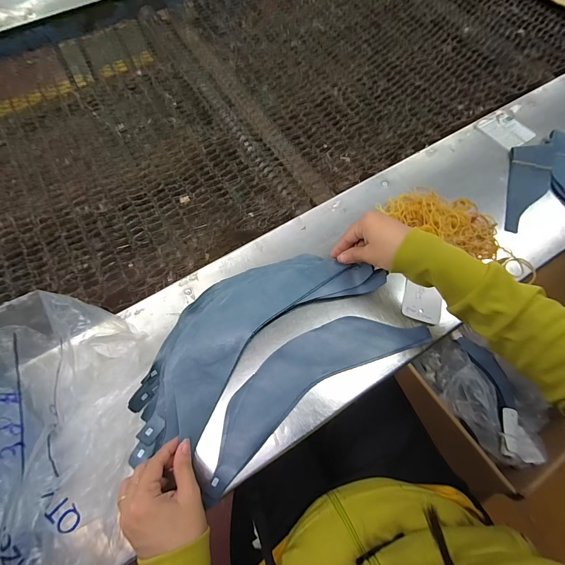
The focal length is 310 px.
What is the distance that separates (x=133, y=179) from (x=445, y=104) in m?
0.63

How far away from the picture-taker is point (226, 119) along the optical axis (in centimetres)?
60.9

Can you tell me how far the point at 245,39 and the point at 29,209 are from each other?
59.0 centimetres

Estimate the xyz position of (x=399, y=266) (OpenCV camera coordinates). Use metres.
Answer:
(0.130, -0.017, 0.338)

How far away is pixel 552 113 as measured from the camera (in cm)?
56.7

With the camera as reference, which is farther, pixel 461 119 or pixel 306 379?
pixel 461 119

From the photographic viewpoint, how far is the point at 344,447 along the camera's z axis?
0.42 meters

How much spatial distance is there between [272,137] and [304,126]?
0.07 m

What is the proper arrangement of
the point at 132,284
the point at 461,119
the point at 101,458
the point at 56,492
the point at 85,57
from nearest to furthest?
the point at 56,492 → the point at 101,458 → the point at 132,284 → the point at 461,119 → the point at 85,57

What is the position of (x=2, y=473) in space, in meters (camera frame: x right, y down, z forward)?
(-0.243, 0.166, 0.266)

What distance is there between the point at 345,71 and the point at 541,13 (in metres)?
0.52

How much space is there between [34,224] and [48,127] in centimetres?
22.8

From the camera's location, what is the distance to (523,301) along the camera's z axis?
29.2 centimetres

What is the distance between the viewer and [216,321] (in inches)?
15.29

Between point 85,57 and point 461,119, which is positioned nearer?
point 461,119

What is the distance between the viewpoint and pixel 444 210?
46.6cm

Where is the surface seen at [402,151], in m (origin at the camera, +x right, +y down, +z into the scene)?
(0.227, -0.246, 0.576)

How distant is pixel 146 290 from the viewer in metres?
0.47

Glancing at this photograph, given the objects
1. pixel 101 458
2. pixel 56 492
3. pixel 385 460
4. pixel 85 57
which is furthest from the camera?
pixel 85 57

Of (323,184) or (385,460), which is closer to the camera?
(385,460)

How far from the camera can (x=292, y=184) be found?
0.54 metres

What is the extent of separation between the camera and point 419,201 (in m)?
0.47

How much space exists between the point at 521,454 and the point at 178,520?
91.5 centimetres
